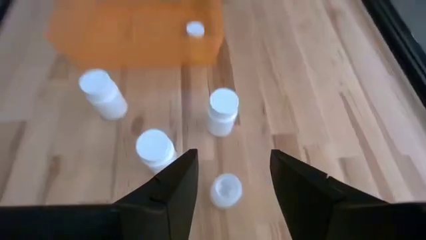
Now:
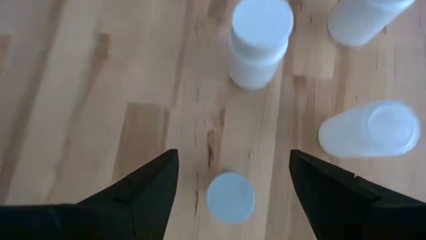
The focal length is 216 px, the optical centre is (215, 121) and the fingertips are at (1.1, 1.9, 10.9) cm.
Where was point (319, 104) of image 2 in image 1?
[207, 176]
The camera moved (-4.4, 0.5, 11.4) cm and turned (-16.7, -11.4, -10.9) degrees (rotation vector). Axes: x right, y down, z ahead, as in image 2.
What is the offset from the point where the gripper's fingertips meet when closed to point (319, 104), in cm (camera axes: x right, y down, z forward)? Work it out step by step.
In image 1: (207, 176)
Lens distortion: small
With the camera's turn undone = (207, 176) rotated by (16.7, 11.4, 10.9) degrees = (246, 114)
Shift in x = 246 - 319 = -73 px
Pixels from centre = 246 - 215 = 31 px
Depth = (focal length * move right - pixels from centre * move ahead) / shift = (216 * (-4.4) - 31 * 11.4) / (-73) = (-950.4 - 353.4) / (-73) = -1303.8 / (-73) = 17.9 cm
Right of the camera = (x - centre x) * depth / focal length = (319 - 215) * 17.9 / 216 = 8.6 cm
Down from the camera = (y - centre y) * depth / focal length = (104 - 121) * 17.9 / 216 = -1.4 cm
From the fingertips = (right, down, depth) - fingertips = (8.6, -1.4, 17.9) - (1.1, 1.9, 10.9) = (7.5, -3.3, 7.0) cm
Between the fingers? no
